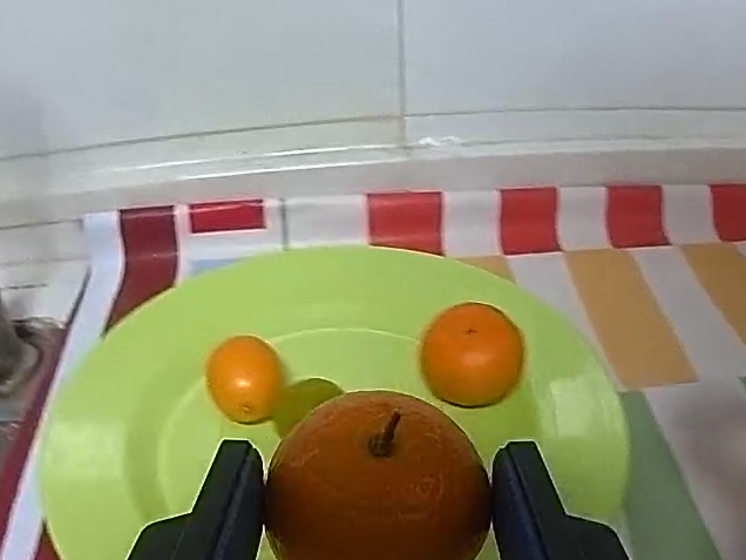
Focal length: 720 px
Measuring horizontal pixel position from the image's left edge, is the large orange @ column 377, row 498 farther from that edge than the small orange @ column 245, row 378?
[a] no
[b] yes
[b]
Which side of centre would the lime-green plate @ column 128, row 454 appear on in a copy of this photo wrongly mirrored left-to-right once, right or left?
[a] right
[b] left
[a]
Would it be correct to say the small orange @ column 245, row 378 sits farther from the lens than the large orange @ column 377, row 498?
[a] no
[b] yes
[b]
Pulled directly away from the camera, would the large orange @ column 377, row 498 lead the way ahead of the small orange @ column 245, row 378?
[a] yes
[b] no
[b]
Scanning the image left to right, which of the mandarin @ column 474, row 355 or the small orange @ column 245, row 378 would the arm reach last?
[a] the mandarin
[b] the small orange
[a]
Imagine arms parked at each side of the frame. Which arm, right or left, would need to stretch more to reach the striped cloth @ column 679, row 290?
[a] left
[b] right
[a]
